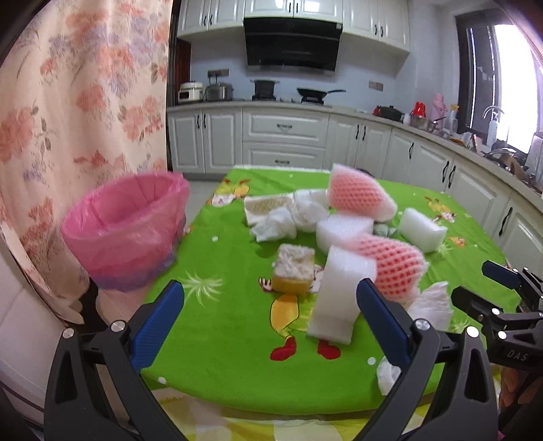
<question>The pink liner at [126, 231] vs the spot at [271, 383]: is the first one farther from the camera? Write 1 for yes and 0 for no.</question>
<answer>1</answer>
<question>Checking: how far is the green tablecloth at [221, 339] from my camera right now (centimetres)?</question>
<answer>19.6 centimetres</answer>
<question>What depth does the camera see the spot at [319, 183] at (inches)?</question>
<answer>21.2 inches</answer>
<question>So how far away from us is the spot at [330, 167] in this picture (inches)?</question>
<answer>70.2 inches</answer>
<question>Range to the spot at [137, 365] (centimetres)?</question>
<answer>5.5 centimetres</answer>
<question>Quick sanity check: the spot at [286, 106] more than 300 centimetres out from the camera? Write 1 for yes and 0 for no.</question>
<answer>0</answer>
